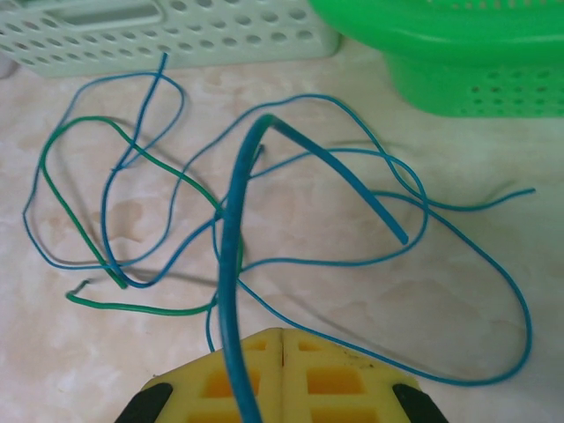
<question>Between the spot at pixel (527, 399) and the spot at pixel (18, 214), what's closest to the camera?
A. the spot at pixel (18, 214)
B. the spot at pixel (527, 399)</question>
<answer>B. the spot at pixel (527, 399)</answer>
